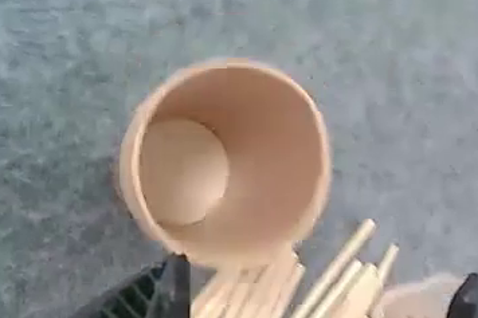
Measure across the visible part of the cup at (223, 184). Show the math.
True size ≈ 8.1 cm
Edges: (223, 61), (223, 266)
Size in the image = 266 - 61 = 205 px
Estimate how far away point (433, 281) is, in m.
0.37
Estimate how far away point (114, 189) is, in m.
0.30
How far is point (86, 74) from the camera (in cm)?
30.2
